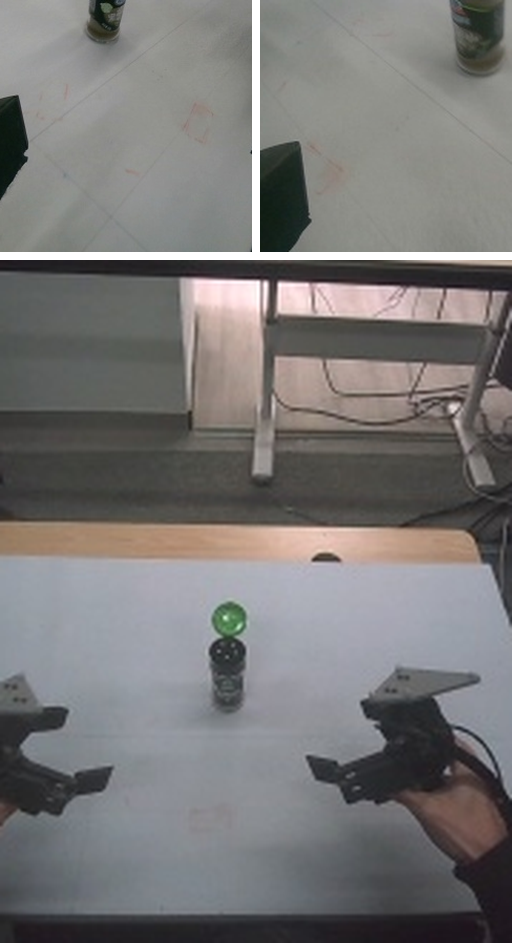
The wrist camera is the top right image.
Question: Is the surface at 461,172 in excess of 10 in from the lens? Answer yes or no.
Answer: No

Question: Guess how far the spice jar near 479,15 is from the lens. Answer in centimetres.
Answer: 21.0 cm

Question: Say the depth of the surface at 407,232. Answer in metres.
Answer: 0.204 m

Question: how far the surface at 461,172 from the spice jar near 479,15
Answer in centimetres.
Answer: 10.4 cm

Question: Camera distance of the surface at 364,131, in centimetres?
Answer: 25.8 cm

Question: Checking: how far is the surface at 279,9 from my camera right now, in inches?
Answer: 15.0 in

